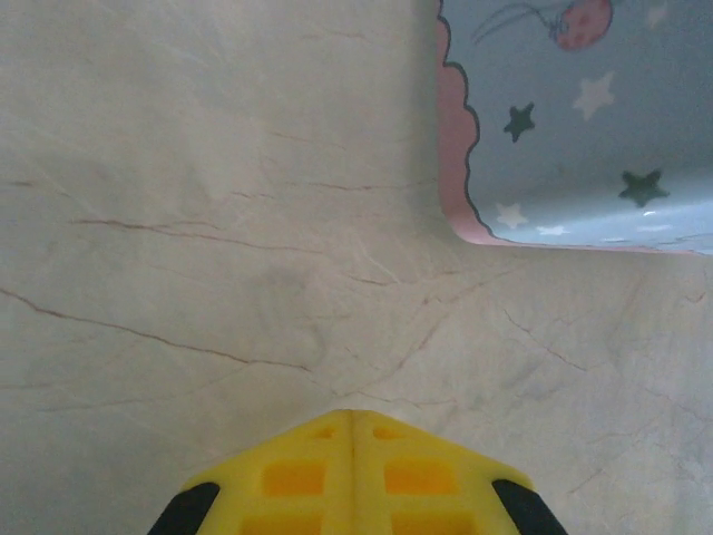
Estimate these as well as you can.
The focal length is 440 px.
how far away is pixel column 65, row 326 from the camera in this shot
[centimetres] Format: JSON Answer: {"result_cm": 7.4}
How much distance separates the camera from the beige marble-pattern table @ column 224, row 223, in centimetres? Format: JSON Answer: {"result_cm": 8.7}
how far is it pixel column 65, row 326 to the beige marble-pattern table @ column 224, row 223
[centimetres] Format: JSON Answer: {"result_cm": 3.3}
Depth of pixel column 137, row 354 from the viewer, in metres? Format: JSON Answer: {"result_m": 0.080}
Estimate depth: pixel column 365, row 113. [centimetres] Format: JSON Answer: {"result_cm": 10.3}
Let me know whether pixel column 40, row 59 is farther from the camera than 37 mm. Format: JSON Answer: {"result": true}
